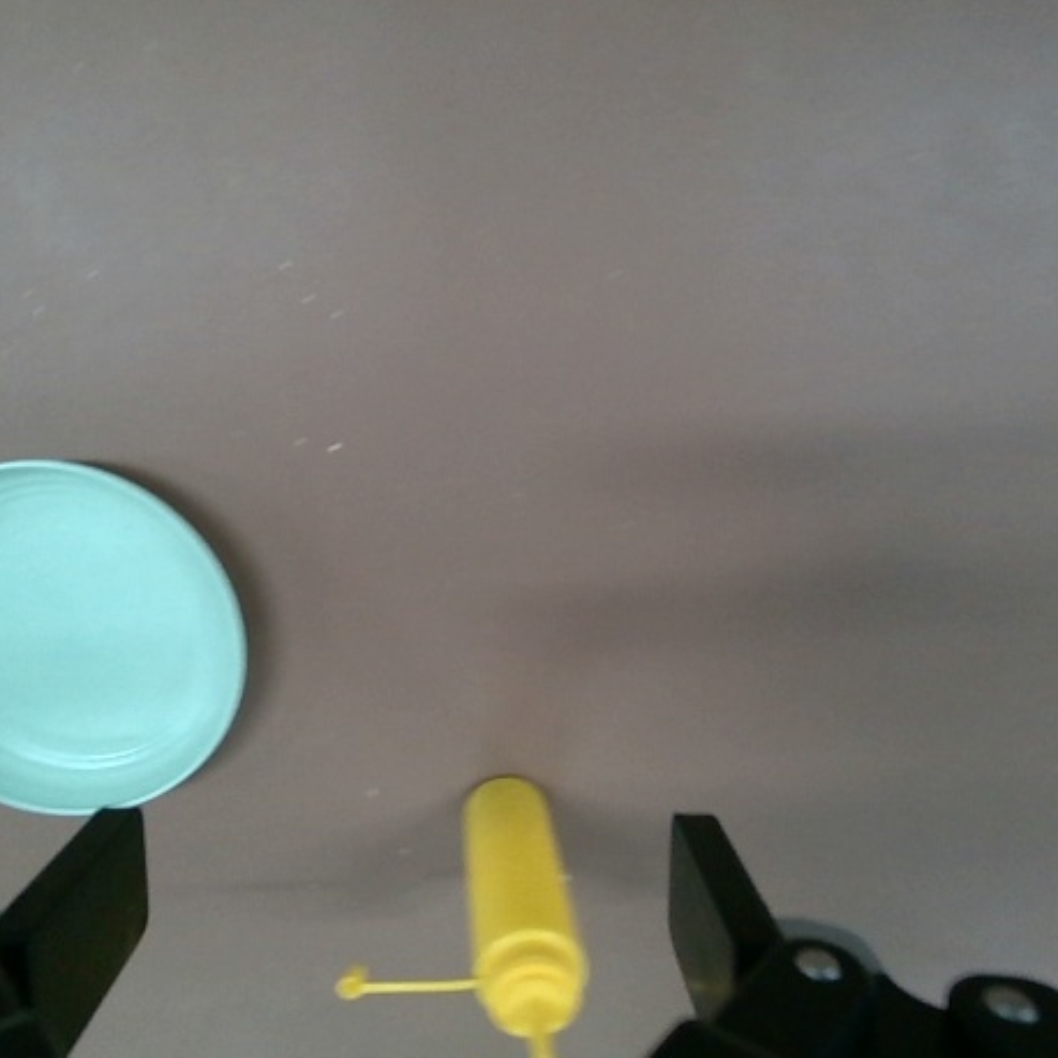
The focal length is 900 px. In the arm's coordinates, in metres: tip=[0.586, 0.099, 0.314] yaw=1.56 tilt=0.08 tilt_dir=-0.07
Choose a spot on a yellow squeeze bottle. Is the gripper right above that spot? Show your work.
Yellow squeeze bottle: at (530, 966)
Going straight down, the gripper lands at: (453, 499)
Offset right in the picture ~ 0.033 m
Offset up in the picture ~ -0.174 m
Picture right, in the arm's axes = (cos(yaw), sin(yaw)) = (cos(1.56), sin(1.56)) = (0.011, 1.000)
Picture up, in the arm's axes = (-sin(yaw), cos(yaw)) = (-1.000, 0.011)
Move = offset right * picture right + offset up * picture up = 0.033 * (0.011, 1.000) + (-0.174) * (-1.000, 0.011) = (0.174, 0.031) m
New position = tip + move = (0.586, 0.099) + (0.174, 0.031) = (0.760, 0.130) m
Distance to move = sqrt(0.174**2 + 0.031**2) = 0.177 m
Lined up (within 0.02 m)? 0.177 >= 0.02, so no
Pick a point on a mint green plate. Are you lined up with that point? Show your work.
Mint green plate: at (51, 624)
Going straight down, the gripper lands at: (453, 499)
Offset right in the picture ~ -0.221 m
Offset up in the picture ~ -0.067 m
Picture right, in the arm's axes = (cos(yaw), sin(yaw)) = (cos(1.56), sin(1.56)) = (0.011, 1.000)
Picture up, in the arm's axes = (-sin(yaw), cos(yaw)) = (-1.000, 0.011)
Move = offset right * picture right + offset up * picture up = -0.221 * (0.011, 1.000) + (-0.067) * (-1.000, 0.011) = (0.065, -0.222) m
New position = tip + move = (0.586, 0.099) + (0.065, -0.222) = (0.651, -0.123) m
Distance to move = sqrt(0.065**2 + (-0.222)**2) = 0.231 m
Lined up (within 0.02 m)? 0.231 >= 0.02, so no
